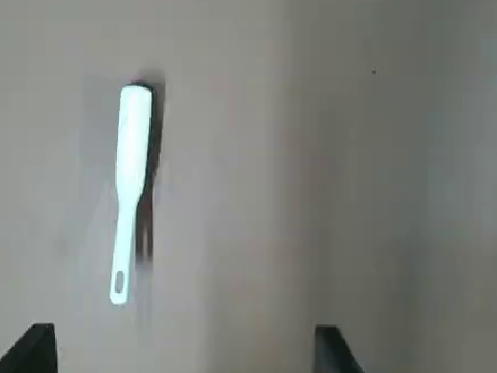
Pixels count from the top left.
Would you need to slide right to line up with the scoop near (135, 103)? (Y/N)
N.

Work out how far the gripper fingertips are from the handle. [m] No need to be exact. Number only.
0.43

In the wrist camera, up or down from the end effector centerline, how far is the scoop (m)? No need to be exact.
up: 0.11

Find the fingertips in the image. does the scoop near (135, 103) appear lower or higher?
Higher.

